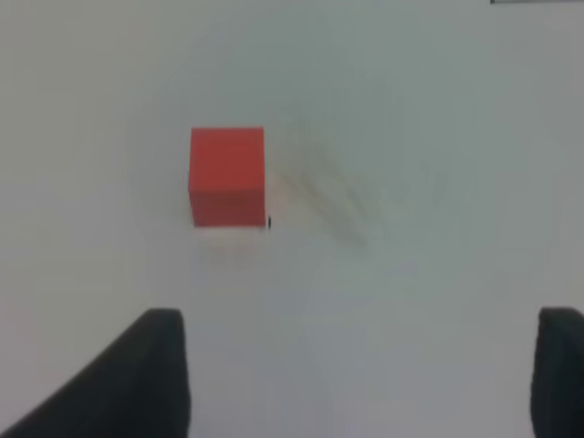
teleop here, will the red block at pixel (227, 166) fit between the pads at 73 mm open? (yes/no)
yes

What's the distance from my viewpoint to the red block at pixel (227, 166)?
approximately 38.8 cm

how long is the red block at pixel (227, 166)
approximately 5.5 cm

